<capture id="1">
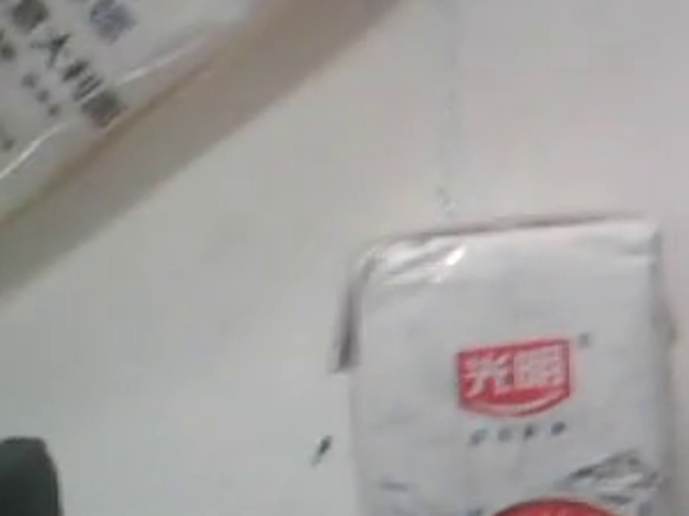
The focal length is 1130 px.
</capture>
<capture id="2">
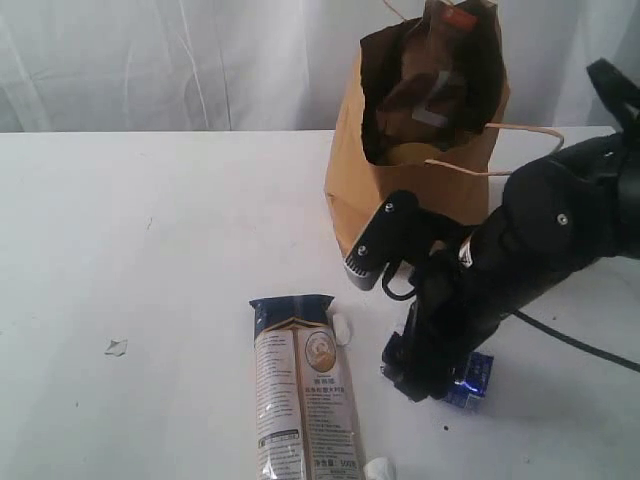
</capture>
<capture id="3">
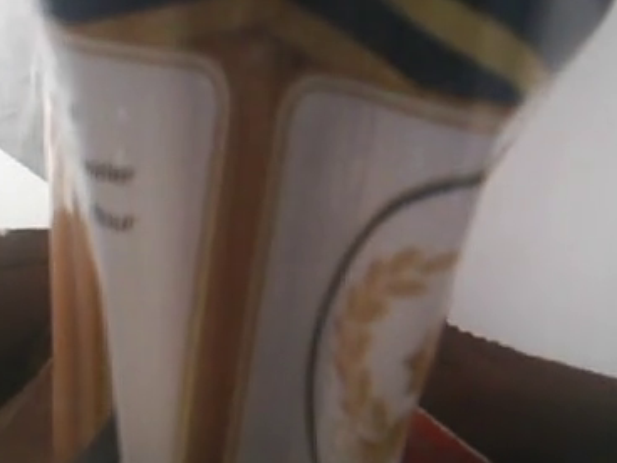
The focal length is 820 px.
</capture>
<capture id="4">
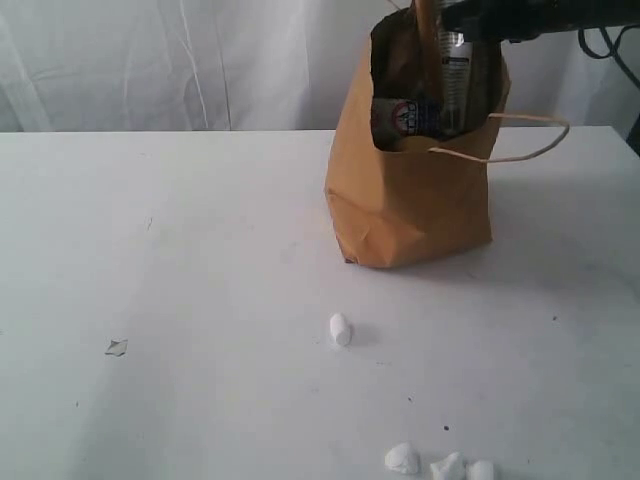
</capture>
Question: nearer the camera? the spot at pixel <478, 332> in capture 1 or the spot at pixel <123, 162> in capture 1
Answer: The spot at pixel <478, 332> in capture 1 is in front.

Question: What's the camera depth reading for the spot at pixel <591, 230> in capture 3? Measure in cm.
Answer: I'd say 43.3 cm.

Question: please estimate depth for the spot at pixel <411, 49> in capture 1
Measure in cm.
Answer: About 19.9 cm.

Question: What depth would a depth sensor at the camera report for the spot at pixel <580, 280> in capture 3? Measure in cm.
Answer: About 44.8 cm from the camera.

